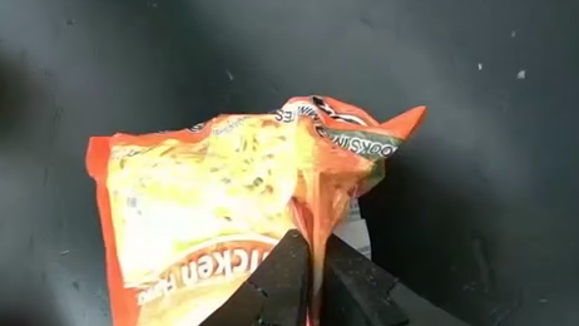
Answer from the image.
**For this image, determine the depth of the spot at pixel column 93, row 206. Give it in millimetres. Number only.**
191

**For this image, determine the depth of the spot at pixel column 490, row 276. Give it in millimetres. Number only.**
137

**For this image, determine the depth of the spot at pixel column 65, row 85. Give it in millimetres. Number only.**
201

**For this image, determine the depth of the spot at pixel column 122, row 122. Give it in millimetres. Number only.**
188

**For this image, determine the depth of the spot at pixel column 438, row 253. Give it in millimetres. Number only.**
143

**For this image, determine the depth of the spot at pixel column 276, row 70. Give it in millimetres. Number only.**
166

